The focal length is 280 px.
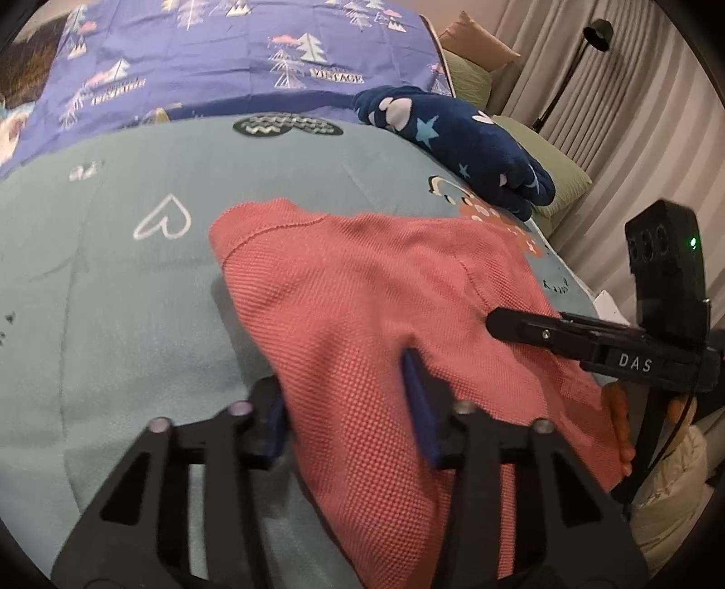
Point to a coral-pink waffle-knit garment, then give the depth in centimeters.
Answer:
(363, 317), 11.2 centimeters

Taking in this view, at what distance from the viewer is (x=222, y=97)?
1.429ft

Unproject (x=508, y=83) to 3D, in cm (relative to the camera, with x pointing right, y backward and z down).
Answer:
(81.5, -97.7, -104.5)

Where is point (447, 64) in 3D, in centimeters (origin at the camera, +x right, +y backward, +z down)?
(40.5, -83.8, -92.6)

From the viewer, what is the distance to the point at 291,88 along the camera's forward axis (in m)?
0.53

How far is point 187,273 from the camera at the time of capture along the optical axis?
137mm

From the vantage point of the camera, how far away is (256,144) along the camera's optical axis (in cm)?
25.0

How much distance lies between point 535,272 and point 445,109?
26.7cm

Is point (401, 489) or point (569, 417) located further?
point (569, 417)

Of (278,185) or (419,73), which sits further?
(419,73)

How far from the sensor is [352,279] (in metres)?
0.12

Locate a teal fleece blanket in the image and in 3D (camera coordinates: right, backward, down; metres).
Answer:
[136,295], at (-0.115, -0.118, 0.005)

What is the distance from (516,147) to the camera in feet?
0.97

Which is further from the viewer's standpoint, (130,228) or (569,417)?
(130,228)

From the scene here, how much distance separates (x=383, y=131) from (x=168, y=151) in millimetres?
321

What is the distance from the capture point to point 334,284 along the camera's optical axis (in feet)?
0.39

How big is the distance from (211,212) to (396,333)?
14.6 centimetres

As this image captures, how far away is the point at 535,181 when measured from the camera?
1.025 feet

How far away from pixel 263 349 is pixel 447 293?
0.348 ft
